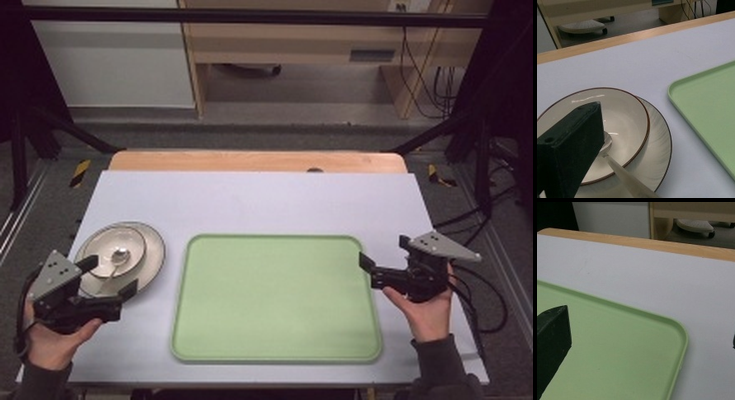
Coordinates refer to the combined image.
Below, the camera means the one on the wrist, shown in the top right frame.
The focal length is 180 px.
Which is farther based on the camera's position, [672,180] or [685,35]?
[685,35]

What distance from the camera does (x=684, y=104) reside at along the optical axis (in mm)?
285

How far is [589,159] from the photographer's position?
0.084 meters

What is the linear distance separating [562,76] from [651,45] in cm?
21.2

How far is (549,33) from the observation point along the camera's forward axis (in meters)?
1.298

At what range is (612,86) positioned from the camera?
336 mm

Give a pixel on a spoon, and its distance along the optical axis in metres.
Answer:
[612, 161], 0.163 metres

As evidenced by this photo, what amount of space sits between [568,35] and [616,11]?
0.612m

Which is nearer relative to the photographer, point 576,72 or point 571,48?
point 576,72

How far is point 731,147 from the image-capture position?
0.222m

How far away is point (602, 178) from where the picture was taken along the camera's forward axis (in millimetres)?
147

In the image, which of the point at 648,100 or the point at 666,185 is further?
the point at 648,100

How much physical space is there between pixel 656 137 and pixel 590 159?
15.3cm

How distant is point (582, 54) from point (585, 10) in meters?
1.068

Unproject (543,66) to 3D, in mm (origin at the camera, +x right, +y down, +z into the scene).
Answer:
(-189, -68, 403)

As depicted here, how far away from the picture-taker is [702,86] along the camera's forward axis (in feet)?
1.025

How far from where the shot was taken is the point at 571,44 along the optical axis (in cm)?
169.6

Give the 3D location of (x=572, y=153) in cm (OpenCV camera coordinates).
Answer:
(-2.3, 2.0, 7.1)
